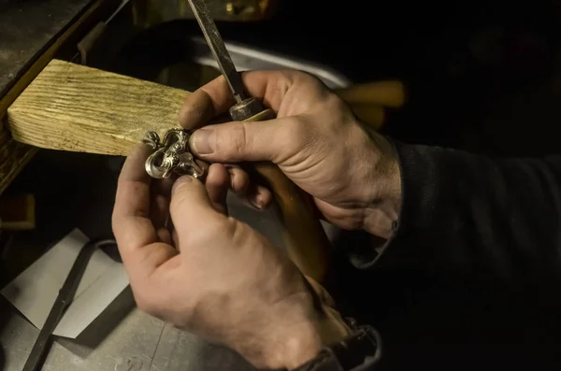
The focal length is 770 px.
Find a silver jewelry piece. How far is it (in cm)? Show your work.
Position in the image: (170, 155)
Edges: (142, 139), (203, 174)
Span in pixels = sqrt((203 - 142)**2 + (174 - 139)**2) = 70 px
Physical span ~ 3.4 cm
Distance from the camera = focal length * physical span / span in pixels = 770 * 3.4 / 70 = 37.4 cm
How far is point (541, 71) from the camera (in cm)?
53.1
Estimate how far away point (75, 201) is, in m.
0.477
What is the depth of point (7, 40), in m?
0.382
